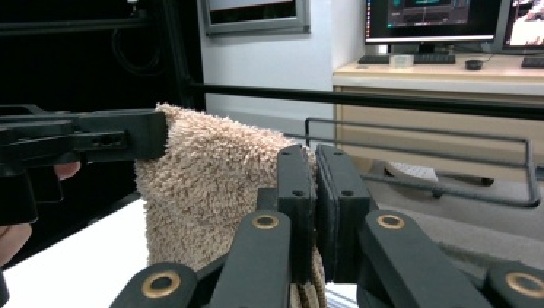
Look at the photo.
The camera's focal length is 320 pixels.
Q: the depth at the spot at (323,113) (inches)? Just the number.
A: 60.0
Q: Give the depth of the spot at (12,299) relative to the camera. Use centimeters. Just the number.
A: 49.1
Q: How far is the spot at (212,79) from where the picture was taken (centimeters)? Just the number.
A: 181.5
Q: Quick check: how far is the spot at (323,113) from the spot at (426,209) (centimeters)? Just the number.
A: 74.7
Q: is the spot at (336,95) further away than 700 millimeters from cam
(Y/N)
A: Y
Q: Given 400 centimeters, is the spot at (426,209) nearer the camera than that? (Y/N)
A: Y
